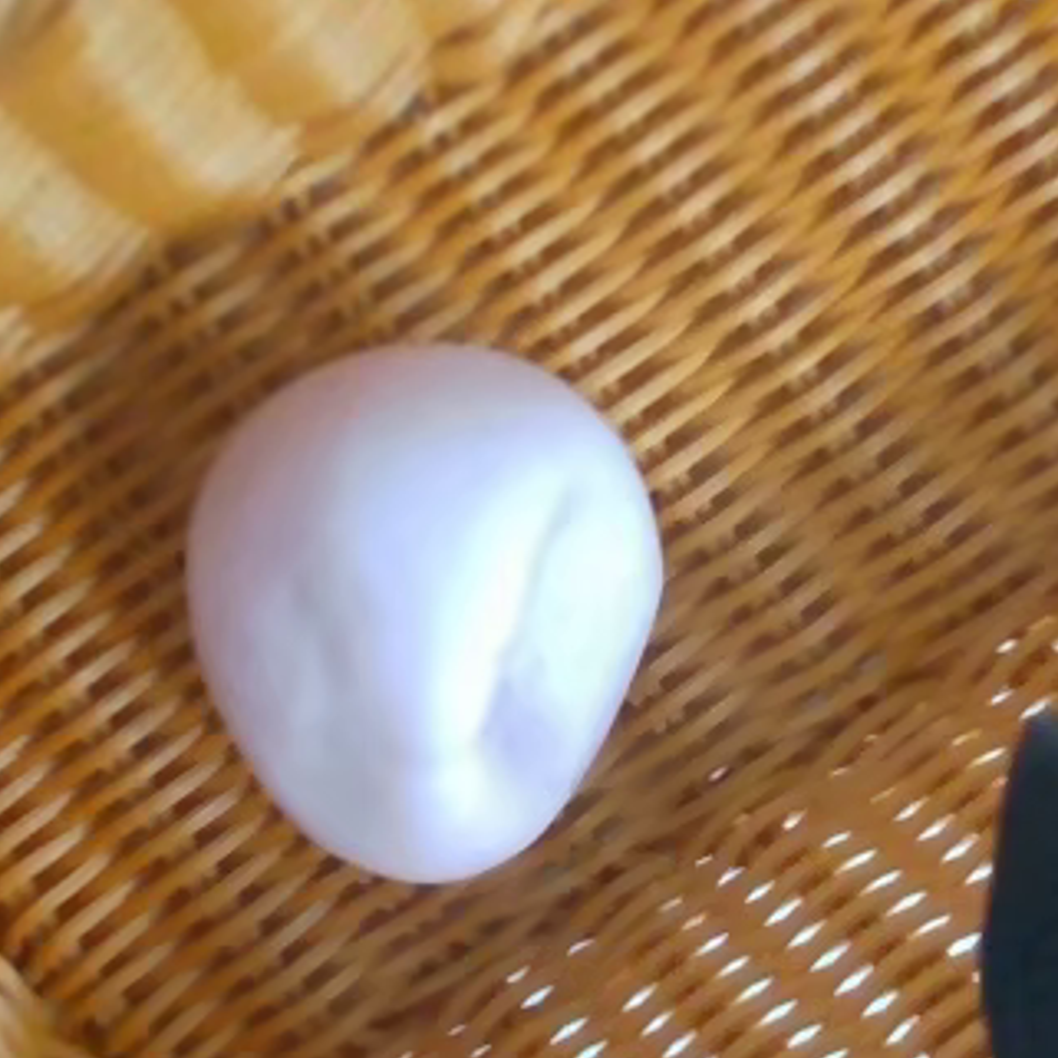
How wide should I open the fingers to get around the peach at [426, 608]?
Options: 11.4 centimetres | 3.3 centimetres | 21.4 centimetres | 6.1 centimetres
6.1 centimetres
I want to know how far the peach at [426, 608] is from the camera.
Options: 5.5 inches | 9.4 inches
9.4 inches
